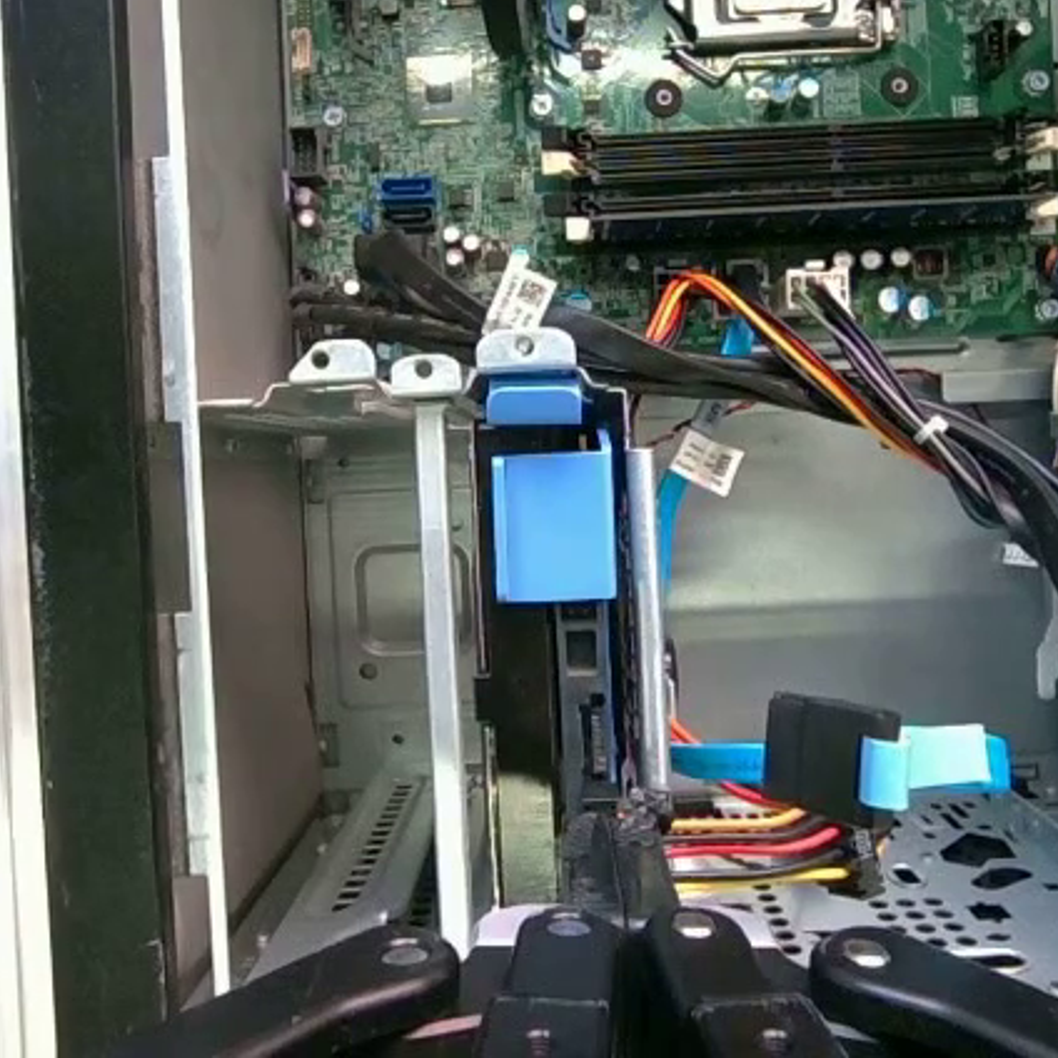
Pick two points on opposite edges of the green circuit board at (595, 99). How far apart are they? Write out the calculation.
Physical size ≈ 24.3 cm
Opposite edges: (290, 99), (1054, 99)
Size in pixels = 1054 − 290 = 764 px
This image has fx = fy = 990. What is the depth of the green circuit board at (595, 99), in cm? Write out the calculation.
Distance from the camera = focal length × physical size ÷ size in pixels = 990 × 24.3 ÷ 764 = 31.5 cm
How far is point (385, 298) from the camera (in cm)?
28.4
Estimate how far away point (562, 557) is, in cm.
17.4
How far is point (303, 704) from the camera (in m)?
0.307
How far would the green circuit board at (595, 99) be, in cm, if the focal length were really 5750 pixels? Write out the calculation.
Distance from the camera = focal length × physical size ÷ size in pixels = 5750 × 24.3 ÷ 764 = 182.9 cm
